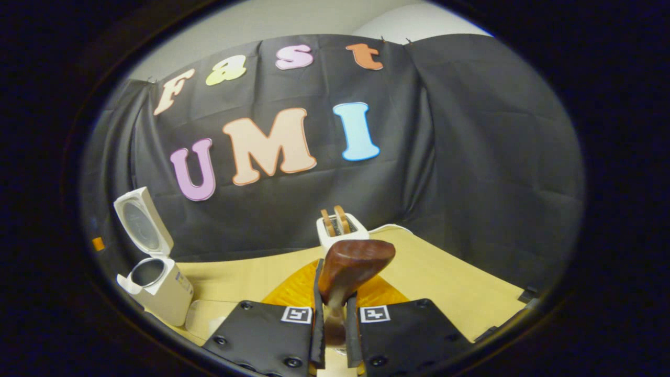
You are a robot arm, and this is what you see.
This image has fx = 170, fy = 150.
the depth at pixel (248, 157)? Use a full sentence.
The distance between the lens and pixel (248, 157) is 60.1 centimetres.
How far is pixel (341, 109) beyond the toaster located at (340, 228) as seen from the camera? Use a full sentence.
From the camera, pixel (341, 109) is more distant than the toaster located at (340, 228) by 20.8 centimetres.
